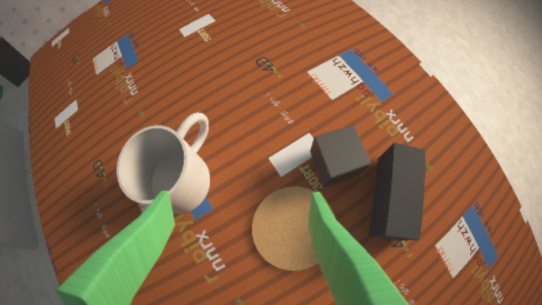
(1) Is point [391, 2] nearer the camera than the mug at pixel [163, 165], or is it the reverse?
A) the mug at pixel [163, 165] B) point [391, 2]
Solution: A)
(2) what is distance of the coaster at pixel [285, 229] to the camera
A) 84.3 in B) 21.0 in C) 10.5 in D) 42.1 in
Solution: C)
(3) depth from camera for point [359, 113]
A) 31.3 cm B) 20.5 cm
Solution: A)
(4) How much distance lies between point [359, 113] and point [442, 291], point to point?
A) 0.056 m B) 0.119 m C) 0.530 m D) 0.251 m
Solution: D)
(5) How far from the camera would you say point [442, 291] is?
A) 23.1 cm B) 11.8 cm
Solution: A)
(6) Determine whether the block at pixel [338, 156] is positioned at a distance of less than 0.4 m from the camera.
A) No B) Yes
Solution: B)
